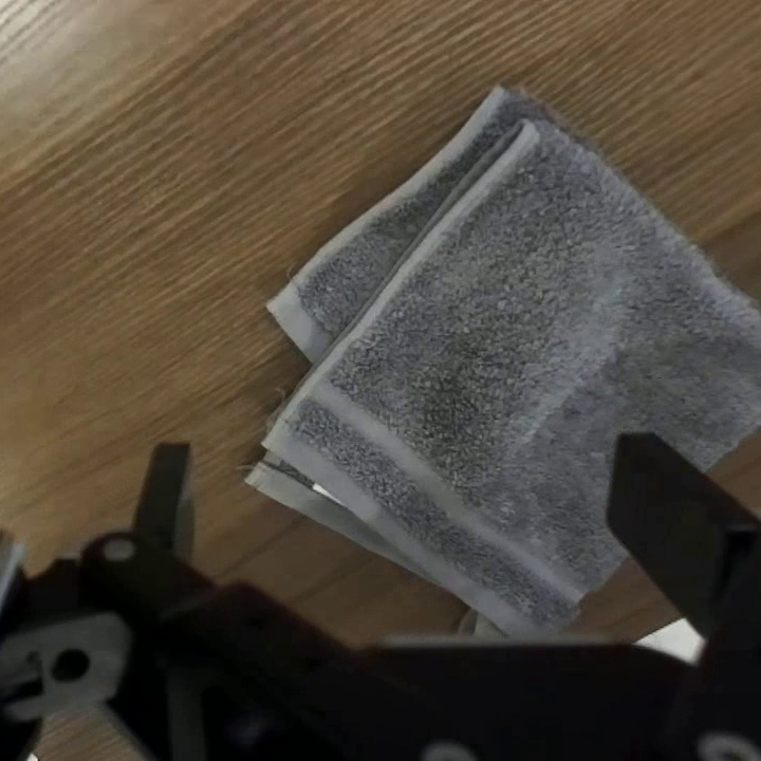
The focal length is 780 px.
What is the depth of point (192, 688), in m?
0.094
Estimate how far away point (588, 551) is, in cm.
32.0
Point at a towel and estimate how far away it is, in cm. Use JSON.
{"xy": [506, 339], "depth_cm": 30.2}
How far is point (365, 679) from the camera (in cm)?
7.9
